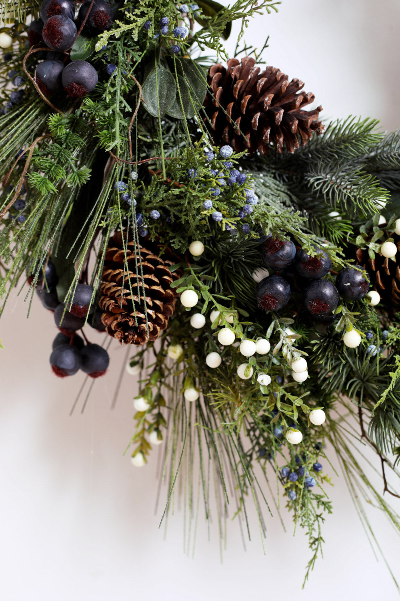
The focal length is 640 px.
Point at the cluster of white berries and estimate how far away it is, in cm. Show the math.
Location: (313, 419)
Endpoints: (287, 441), (324, 411)
Size in the image = √((324 - 287)² + (441 - 411)²) = 48 px
Real size ≈ 2.7 cm
Depth = focal length × real size / size in the image = 640 × 2.7 / 48 = 36.0 cm
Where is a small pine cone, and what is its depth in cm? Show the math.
Location: (258, 108)
Endpoints: (209, 90), (321, 131)
Size in the image = √((321 - 209)² + (131 - 90)²) = 119 px
Real size ≈ 7.3 cm
Depth = focal length × real size / size in the image = 640 × 7.3 / 119 = 39.3 cm
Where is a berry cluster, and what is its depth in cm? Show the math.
Location: (69, 325)
Endpoints: (45, 264), (91, 377)
Size in the image = √((91 - 45)² + (377 - 264)²) = 122 px
Real size ≈ 8.1 cm
Depth = focal length × real size / size in the image = 640 × 8.1 / 122 = 42.5 cm
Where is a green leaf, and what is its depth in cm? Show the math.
Location: (160, 88)
Endpoints: (155, 116), (163, 67)
Size in the image = √((163 - 155)² + (116 - 67)²) = 50 px
Real size ≈ 2.9 cm
Depth = focal length × real size / size in the image = 640 × 2.9 / 50 = 37.1 cm
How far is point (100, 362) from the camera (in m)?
0.435
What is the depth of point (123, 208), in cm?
37.1
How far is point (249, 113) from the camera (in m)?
0.393
